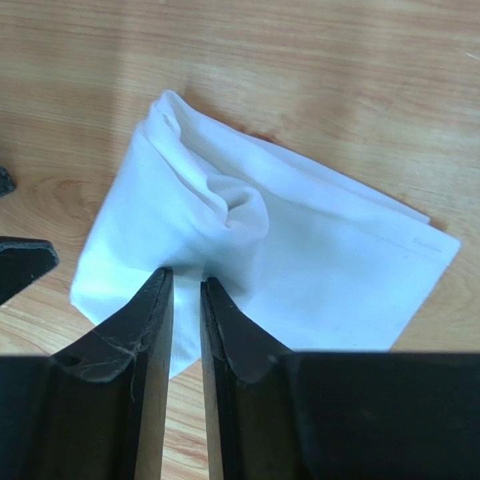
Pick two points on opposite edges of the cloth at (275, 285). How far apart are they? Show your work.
True size ≈ 11.3 cm
Opposite edges: (104, 202), (393, 343)
Size in the image = √((393 - 104)² + (343 - 202)²) = 322 px
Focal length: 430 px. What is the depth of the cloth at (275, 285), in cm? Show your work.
Depth = focal length × true size / size in the image = 430 × 11.3 / 322 = 15.1 cm
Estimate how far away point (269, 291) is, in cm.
15.6
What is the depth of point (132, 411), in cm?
6.7
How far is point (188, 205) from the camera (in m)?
0.135
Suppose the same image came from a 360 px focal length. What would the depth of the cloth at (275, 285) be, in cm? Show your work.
Depth = focal length × true size / size in the image = 360 × 11.3 / 322 = 12.6 cm
